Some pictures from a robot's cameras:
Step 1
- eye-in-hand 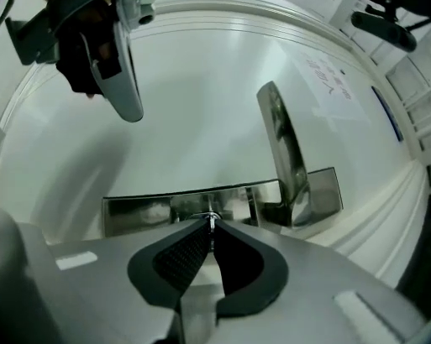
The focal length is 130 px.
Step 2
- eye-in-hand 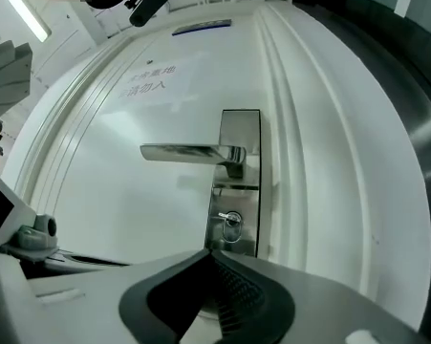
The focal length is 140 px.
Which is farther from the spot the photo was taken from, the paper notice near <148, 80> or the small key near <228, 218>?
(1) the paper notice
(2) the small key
1
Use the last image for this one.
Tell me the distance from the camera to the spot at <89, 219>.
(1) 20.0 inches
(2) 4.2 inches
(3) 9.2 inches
3
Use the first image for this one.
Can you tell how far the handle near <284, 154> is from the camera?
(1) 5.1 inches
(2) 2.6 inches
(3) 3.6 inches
3
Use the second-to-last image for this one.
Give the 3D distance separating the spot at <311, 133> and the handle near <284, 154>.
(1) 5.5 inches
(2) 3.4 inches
1
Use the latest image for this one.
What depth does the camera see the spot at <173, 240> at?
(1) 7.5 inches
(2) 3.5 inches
1
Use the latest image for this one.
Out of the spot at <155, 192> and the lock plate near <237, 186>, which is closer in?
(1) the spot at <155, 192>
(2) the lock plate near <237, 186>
2
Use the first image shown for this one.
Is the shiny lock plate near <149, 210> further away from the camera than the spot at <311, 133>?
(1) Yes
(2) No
2
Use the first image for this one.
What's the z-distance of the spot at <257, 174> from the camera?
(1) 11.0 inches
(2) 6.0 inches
2
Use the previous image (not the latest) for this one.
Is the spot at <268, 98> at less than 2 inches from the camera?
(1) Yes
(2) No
2
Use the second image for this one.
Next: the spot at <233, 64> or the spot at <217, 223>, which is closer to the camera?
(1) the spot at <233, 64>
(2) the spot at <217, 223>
2
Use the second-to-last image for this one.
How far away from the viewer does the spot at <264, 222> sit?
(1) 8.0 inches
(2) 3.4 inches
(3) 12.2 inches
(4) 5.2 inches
4
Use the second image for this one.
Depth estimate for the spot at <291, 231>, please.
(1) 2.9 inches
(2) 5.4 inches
2
